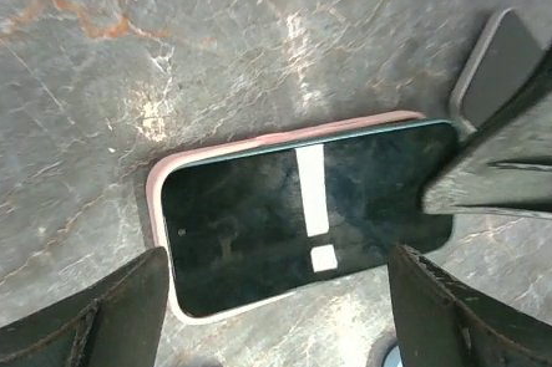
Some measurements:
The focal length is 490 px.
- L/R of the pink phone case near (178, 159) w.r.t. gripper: Left.
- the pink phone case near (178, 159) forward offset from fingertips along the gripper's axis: 2.1 inches.
